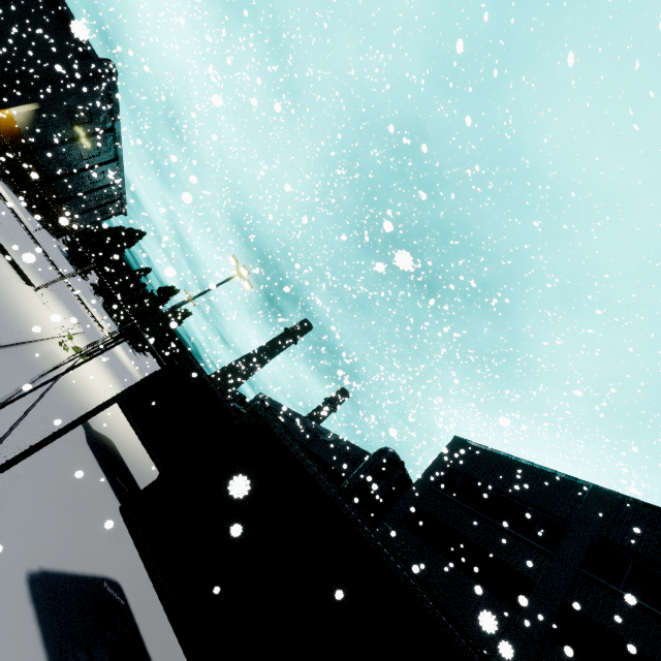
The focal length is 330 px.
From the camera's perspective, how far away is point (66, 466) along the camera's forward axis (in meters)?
8.21

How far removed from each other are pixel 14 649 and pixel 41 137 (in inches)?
2226

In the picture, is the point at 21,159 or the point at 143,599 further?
the point at 21,159

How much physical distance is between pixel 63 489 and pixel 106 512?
5.43 feet

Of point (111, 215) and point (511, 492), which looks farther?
point (111, 215)

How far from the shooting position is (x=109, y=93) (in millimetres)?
38750

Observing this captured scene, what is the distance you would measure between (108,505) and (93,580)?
315 cm

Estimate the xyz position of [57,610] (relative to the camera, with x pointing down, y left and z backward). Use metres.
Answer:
(4.19, 4.08, -4.94)

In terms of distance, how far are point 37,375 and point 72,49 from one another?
4639cm

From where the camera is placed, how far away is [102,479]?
6.85m

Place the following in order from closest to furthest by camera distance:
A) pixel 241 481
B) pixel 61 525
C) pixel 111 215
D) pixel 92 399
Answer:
1. pixel 241 481
2. pixel 61 525
3. pixel 92 399
4. pixel 111 215

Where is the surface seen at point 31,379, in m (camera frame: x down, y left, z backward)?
(1.40, 8.52, -9.41)

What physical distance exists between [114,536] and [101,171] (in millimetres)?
68522

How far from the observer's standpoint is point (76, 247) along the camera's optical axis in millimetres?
64812

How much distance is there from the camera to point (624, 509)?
14641mm

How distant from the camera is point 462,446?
21812mm

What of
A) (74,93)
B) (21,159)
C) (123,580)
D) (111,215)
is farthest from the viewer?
(111,215)

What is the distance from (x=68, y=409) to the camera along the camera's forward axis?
10570 mm

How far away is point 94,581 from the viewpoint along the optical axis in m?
6.19

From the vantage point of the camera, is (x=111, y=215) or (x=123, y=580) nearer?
(x=123, y=580)

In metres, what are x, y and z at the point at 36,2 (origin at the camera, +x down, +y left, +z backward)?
(-34.76, 31.14, -35.03)

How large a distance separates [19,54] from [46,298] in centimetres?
3568

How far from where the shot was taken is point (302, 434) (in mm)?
33281
